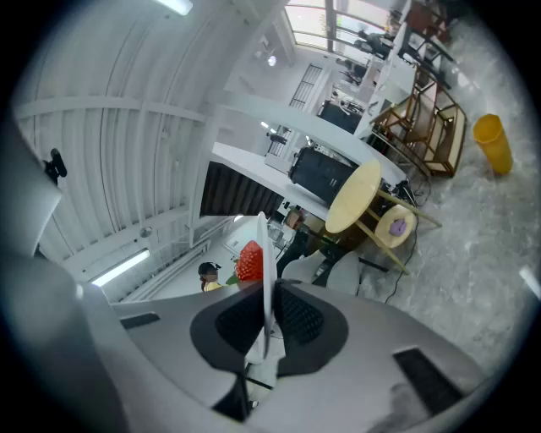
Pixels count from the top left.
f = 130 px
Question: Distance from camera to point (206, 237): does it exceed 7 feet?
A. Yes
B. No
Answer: A

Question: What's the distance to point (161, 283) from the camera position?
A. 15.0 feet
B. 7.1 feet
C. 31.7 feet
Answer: B

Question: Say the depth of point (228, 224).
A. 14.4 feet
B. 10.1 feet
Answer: A

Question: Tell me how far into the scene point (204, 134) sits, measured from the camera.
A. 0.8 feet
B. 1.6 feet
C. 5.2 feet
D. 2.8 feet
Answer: C

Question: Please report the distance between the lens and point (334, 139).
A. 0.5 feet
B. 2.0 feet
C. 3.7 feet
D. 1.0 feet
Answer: C

